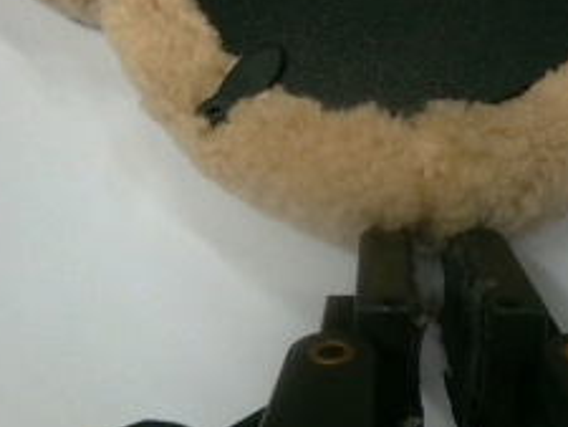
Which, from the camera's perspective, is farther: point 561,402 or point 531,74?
point 531,74

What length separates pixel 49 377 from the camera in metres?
0.123

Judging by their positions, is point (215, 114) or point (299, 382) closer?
point (299, 382)

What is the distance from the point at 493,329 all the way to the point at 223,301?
65 millimetres

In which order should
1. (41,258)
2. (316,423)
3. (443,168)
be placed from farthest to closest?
(41,258) → (443,168) → (316,423)

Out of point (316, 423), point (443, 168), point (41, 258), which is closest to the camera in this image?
point (316, 423)

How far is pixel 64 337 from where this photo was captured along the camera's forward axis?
0.125 metres

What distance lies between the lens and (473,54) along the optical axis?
0.091m

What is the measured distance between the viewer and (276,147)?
0.093 meters

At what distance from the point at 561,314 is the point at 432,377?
3.6cm

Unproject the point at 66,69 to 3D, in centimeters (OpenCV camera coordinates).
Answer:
(-5.4, -3.6, 15.2)

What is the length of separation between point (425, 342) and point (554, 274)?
1.46 inches

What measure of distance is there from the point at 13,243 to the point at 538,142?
0.116 m

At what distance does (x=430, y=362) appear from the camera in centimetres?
8.9

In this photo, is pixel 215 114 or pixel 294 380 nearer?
pixel 294 380

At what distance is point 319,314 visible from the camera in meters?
0.115

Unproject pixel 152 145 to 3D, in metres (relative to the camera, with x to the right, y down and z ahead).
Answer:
(-0.030, -0.016, 0.138)

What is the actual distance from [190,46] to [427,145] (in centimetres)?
4.5

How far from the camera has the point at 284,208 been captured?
9.5 centimetres

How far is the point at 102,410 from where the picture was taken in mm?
118

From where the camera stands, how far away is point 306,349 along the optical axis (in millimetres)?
71

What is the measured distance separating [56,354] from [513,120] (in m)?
0.104

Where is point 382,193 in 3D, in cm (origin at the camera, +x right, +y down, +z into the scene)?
(1.6, -0.3, 8.8)
